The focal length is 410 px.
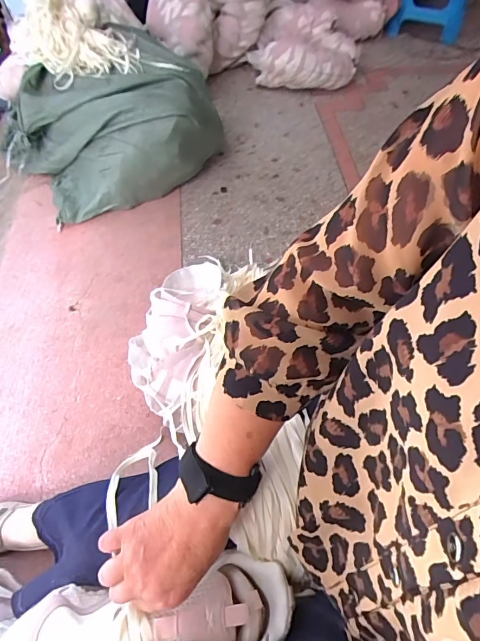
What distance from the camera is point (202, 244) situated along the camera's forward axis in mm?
1211

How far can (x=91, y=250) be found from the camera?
118.7 cm

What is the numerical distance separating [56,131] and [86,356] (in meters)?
0.687

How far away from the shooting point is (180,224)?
1.258 meters

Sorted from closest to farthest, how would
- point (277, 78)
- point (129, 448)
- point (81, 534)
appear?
point (81, 534), point (129, 448), point (277, 78)

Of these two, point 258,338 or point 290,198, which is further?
point 290,198

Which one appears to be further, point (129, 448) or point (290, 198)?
point (290, 198)

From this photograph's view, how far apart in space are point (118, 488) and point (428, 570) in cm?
33.4

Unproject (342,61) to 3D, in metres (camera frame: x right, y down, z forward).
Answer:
(0.404, -1.026, 1.651)

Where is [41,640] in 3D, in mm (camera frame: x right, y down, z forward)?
(-165, 267, 340)

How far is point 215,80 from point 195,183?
69.0 centimetres

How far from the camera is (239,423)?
297 mm

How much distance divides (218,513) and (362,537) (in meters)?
0.105

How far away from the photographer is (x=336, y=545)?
1.021 ft

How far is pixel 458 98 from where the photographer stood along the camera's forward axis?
0.630 ft

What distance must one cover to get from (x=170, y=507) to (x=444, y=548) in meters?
0.212

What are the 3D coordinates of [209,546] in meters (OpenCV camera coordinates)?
(-0.024, 0.177, 0.321)

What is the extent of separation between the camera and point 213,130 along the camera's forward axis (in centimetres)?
131.2

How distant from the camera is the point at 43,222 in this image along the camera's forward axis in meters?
1.241

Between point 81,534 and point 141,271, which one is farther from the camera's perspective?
point 141,271

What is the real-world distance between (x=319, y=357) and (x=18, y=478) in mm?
797

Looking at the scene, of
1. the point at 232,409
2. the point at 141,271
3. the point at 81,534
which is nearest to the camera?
the point at 232,409

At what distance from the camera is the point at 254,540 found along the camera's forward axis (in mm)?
391
